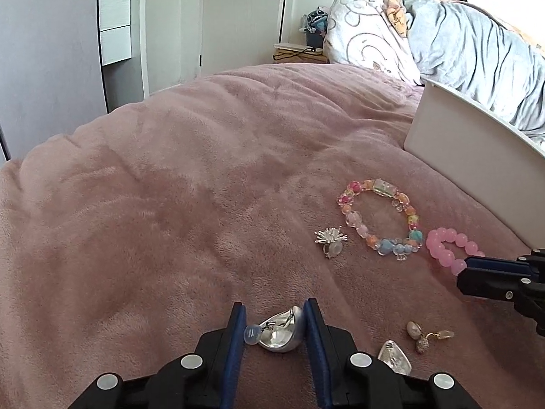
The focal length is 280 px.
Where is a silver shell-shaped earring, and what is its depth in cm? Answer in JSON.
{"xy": [280, 329], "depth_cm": 11.2}
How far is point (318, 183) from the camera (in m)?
0.219
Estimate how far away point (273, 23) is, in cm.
147.5
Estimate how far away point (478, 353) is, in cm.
12.8
